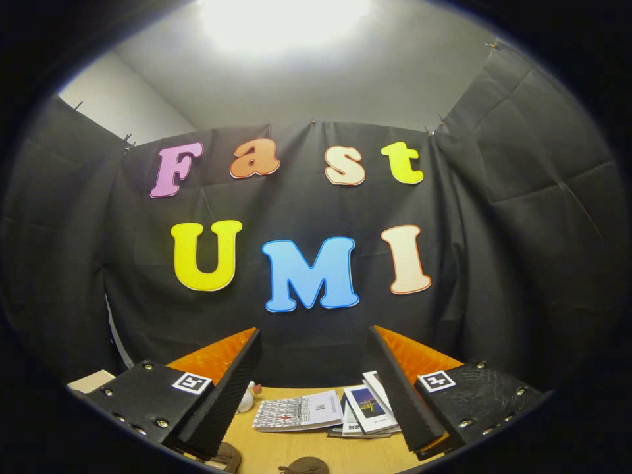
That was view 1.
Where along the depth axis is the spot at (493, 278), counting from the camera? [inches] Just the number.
21.1
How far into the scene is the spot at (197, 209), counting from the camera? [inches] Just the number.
33.4
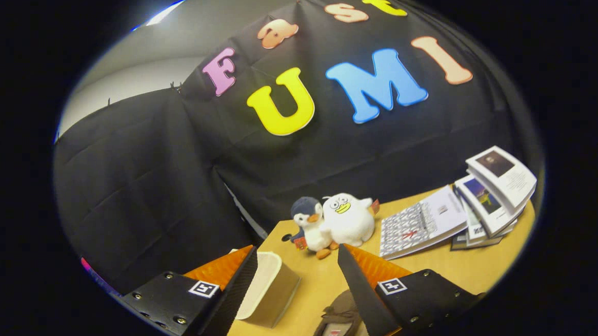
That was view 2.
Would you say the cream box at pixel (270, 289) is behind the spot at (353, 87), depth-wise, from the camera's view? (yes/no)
no
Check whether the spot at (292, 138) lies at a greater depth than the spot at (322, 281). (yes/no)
yes
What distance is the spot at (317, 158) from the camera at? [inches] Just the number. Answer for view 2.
30.1
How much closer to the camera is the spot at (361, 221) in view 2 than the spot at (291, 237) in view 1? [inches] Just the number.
14.3
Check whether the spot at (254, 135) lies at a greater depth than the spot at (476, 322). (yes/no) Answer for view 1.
yes
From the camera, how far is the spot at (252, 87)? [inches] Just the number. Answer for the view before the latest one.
71.3
